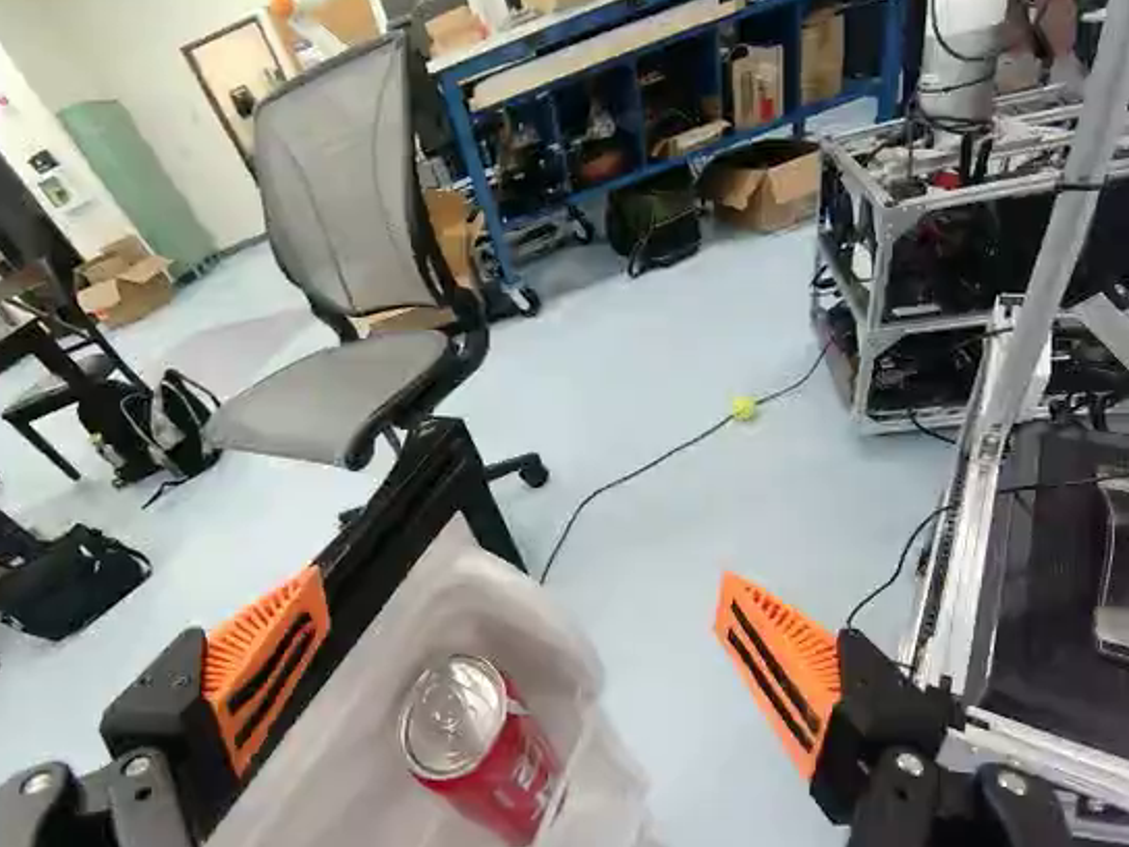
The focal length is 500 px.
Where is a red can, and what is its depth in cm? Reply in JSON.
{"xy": [474, 746], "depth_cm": 20.9}
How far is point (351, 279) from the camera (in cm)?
114.4
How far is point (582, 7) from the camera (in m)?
1.646
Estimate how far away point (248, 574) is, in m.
1.575
